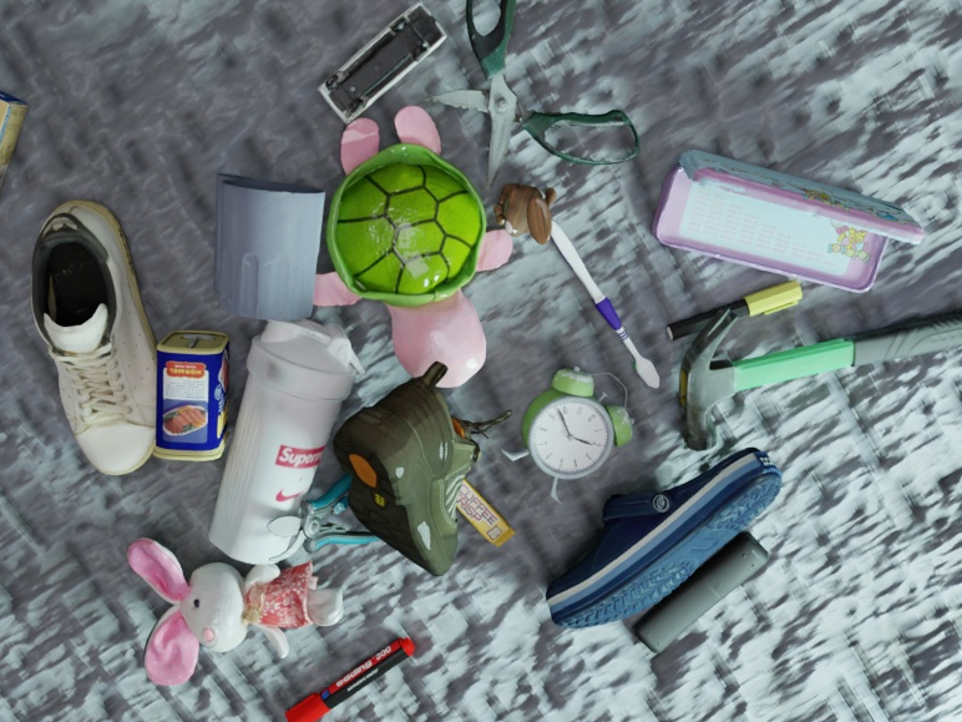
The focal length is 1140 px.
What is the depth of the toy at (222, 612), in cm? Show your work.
Edge pixels: (152, 589), (342, 590)
True size across the view ≈ 17.6 cm
Apparent size = √((342 − 152)² + (590 − 589)²) = 190 px
Depth = focal length × true size ÷ apparent size = 1140 × 17.6 ÷ 190 = 105.6 cm
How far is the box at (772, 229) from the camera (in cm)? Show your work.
Edge pixels: (666, 177), (921, 242)
True size across the view ≈ 22.8 cm
Apparent size = √((921 − 666)² + (242 − 177)²) = 263 px
Depth = focal length × true size ÷ apparent size = 1140 × 22.8 ÷ 263 = 98.8 cm
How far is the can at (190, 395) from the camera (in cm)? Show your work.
Edge pixels: (194, 329), (189, 461)
True size across the view ≈ 11.4 cm
Apparent size = √((194 − 189)² + (461 − 329)²) = 132 px
Depth = focal length × true size ÷ apparent size = 1140 × 11.4 ÷ 132 = 98.5 cm
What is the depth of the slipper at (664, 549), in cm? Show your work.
Edge pixels: (554, 623), (757, 449)
True size across the view ≈ 25.0 cm
Apparent size = √((757 − 554)² + (623 − 449)²) = 267 px
Depth = focal length × true size ÷ apparent size = 1140 × 25.0 ÷ 267 = 106.7 cm
